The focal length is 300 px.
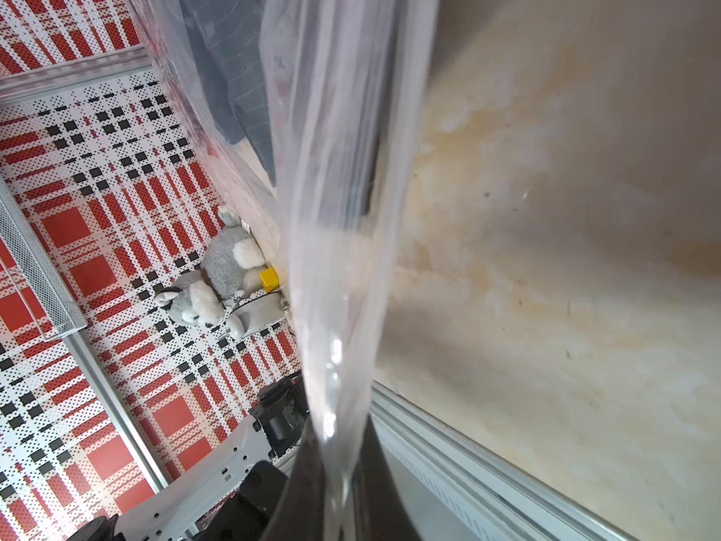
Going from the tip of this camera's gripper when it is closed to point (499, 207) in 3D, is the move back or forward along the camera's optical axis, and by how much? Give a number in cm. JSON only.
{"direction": "forward", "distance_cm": 3.0}

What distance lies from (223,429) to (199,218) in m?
0.511

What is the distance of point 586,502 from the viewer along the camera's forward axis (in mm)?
162

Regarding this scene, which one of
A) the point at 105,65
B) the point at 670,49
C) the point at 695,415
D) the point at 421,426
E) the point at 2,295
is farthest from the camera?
the point at 105,65

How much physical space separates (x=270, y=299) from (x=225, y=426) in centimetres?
38.3

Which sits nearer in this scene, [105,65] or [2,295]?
[2,295]

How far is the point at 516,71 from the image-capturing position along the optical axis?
99 mm

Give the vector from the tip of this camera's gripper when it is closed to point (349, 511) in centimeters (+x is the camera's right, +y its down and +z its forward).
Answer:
(0.5, -0.6, -3.6)

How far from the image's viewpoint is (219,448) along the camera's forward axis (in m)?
0.422

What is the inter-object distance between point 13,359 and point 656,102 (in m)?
0.949

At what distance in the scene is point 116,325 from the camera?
2.146 feet

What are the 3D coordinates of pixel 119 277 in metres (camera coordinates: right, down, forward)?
(-0.562, 0.014, 0.659)

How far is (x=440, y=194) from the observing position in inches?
5.76

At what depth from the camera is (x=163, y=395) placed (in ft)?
2.285

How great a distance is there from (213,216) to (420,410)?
68.9cm

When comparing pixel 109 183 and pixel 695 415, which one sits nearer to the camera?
pixel 695 415

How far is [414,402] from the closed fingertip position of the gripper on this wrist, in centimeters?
20.9

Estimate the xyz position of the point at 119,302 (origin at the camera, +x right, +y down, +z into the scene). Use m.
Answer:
(-0.561, 0.069, 0.658)

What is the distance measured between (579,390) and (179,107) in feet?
2.688

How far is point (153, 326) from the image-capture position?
2.262 ft

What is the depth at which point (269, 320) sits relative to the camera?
0.631 metres

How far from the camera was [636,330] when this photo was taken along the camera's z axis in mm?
107

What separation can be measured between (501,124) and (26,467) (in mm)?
973

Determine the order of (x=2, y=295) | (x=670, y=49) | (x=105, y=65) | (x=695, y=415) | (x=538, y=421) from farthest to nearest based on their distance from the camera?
(x=105, y=65) → (x=2, y=295) → (x=538, y=421) → (x=695, y=415) → (x=670, y=49)

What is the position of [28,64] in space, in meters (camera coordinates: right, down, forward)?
(-0.694, -0.401, 0.569)

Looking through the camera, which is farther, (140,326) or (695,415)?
(140,326)

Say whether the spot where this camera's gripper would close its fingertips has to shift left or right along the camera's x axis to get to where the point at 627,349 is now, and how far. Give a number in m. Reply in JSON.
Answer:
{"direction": "right", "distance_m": 0.098}
